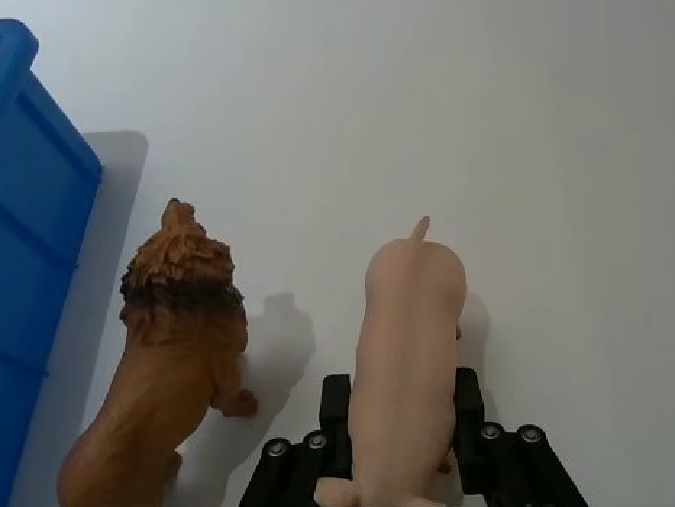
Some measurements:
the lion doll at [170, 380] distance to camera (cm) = 16
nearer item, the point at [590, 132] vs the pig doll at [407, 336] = pig doll at [407, 336]
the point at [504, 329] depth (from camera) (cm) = 20
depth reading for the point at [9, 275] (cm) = 21
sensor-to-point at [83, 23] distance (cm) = 35
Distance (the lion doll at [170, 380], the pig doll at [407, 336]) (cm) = 6
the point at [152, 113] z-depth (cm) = 30
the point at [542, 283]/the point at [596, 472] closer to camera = point at [596, 472]
